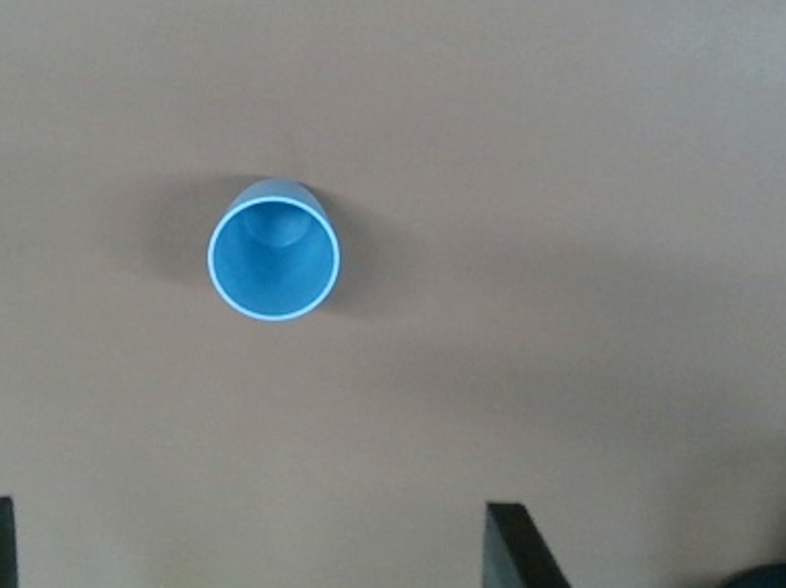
Tell the distance of the fingers tips to the blue cup at [274, 249]. Report lengths in inches. Roughly is fine. 16
